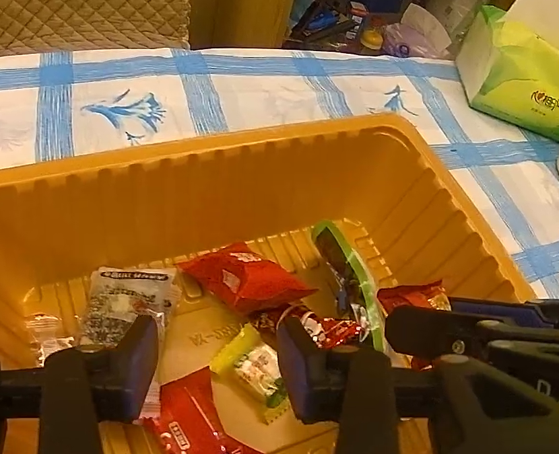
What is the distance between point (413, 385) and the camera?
9.4 centimetres

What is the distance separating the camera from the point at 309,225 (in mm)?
322

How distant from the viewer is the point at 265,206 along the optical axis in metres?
0.295

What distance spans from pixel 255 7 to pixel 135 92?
2.378ft

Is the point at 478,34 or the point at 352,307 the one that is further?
the point at 478,34

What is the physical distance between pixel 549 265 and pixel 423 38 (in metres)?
0.842

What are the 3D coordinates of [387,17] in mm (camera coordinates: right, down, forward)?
(261, -482, 1079)

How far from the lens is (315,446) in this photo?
0.236 metres

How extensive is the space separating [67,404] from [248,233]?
229 mm

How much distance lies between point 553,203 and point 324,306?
0.885ft

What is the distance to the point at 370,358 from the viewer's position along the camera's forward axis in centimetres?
9.9

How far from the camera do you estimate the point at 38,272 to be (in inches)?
9.68

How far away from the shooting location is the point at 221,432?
19.9 centimetres

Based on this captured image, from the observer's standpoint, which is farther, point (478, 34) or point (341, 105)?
point (478, 34)

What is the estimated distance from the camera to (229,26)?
114.4cm

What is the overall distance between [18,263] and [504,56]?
17.29 inches

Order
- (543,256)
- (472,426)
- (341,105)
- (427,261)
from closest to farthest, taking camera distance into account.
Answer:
(472,426) < (427,261) < (543,256) < (341,105)

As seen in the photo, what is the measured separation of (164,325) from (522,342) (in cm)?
16.8

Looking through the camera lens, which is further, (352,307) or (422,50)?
(422,50)

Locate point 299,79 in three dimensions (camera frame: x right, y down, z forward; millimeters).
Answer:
(19, -129, 427)

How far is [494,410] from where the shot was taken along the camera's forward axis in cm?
8.4

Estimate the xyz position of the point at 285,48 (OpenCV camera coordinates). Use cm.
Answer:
(1.6, -35.3, 95.1)

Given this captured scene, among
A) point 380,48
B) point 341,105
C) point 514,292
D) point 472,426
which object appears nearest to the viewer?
point 472,426
